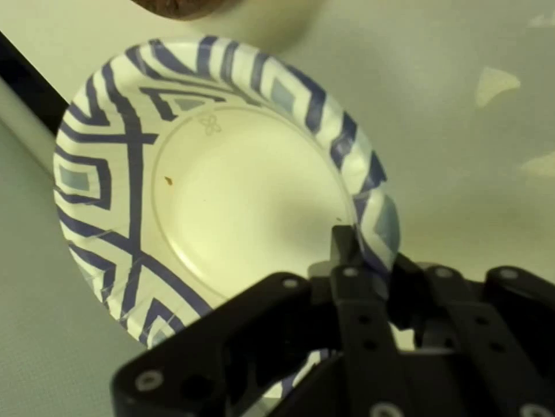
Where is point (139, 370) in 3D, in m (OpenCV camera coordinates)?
(-0.028, 0.033, 0.087)

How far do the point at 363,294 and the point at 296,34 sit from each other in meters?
0.238

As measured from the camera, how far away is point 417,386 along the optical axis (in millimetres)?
85

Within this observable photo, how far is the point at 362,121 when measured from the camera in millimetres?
298

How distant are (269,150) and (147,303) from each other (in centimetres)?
9.8

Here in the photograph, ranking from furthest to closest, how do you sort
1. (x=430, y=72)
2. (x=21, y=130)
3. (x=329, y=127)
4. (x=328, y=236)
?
(x=21, y=130)
(x=430, y=72)
(x=328, y=236)
(x=329, y=127)

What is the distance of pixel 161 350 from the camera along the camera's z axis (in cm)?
9.3

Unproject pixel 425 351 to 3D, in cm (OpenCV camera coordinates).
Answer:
(3.4, 3.2, 9.6)

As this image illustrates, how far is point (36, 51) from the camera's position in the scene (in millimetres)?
432

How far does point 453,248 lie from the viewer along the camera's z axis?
0.971 ft

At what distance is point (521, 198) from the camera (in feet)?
0.873

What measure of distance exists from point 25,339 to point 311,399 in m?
0.373

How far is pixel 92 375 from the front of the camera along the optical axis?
0.377 meters

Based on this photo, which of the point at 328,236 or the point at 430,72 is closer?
the point at 328,236

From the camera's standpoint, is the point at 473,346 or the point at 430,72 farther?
the point at 430,72

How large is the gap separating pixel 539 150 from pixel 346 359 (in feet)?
0.758

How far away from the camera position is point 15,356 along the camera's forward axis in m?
0.360

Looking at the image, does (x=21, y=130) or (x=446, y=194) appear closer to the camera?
(x=446, y=194)

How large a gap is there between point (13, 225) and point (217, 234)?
304 millimetres

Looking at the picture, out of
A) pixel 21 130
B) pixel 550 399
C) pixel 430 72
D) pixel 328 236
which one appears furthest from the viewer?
pixel 21 130

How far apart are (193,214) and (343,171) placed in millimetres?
103

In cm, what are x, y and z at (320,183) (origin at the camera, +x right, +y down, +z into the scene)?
(1.8, -1.1, 17.8)

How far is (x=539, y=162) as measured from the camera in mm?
256
